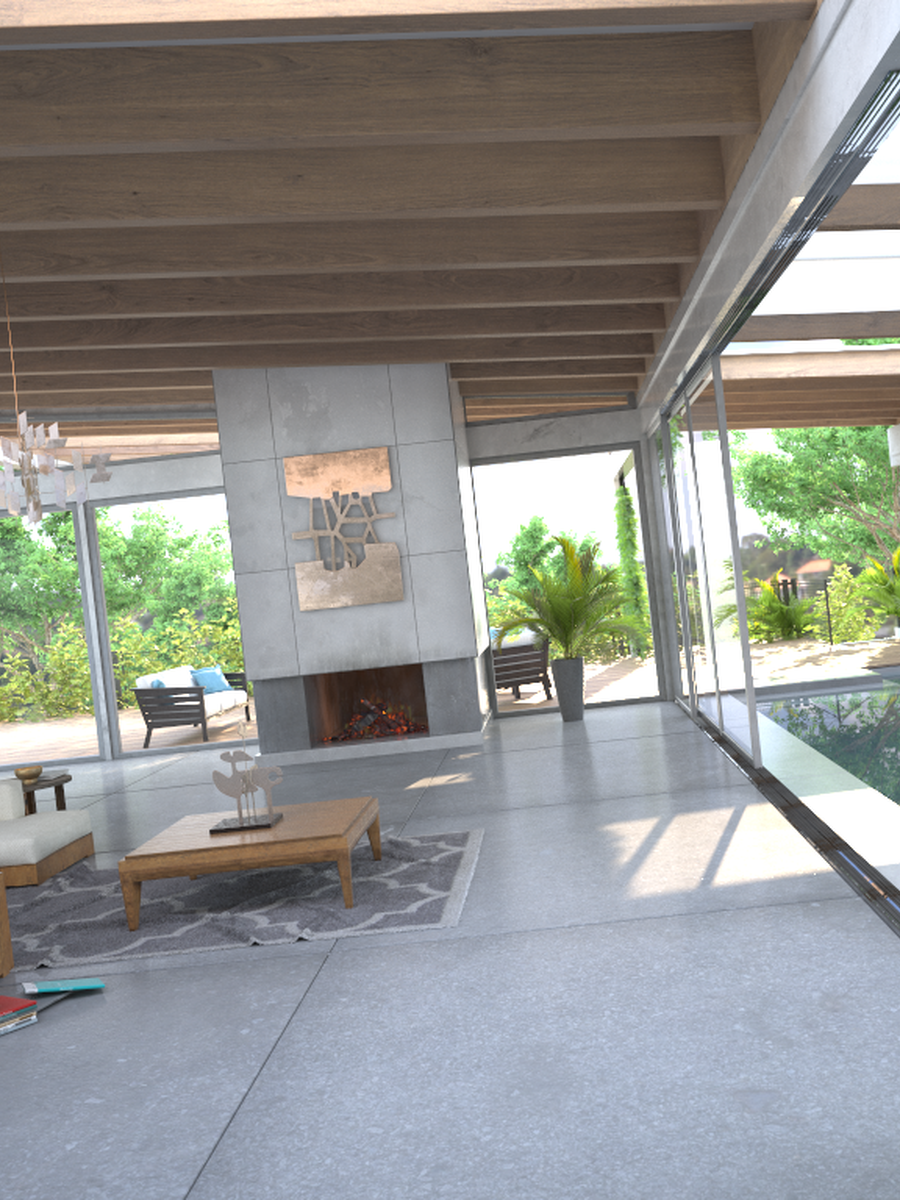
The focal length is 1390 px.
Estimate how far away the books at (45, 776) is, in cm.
917.3
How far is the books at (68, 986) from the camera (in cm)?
536.6
